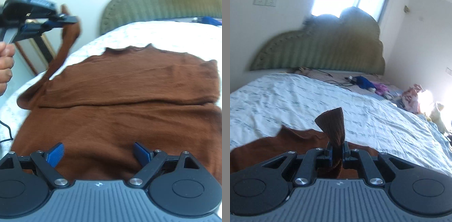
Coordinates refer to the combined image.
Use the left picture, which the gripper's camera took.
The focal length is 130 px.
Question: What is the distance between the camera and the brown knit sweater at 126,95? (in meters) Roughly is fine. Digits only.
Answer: 0.22

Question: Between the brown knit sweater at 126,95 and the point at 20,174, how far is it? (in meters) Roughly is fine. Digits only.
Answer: 0.19

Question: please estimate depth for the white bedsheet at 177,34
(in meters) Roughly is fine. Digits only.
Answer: 0.40

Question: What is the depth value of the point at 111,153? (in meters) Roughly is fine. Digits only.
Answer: 0.15

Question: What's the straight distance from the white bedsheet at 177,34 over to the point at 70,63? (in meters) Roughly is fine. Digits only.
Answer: 0.45

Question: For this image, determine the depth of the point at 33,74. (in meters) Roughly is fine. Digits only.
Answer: 1.08

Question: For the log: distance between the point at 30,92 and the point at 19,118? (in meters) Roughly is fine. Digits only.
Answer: 0.09

